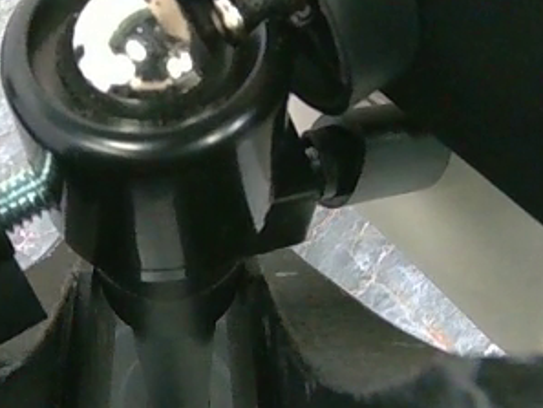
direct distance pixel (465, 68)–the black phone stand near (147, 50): 1.3 in
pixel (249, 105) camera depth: 2.8 in
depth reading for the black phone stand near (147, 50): 2.8 in
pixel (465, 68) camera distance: 3.0 in
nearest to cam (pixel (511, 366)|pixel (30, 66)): pixel (511, 366)
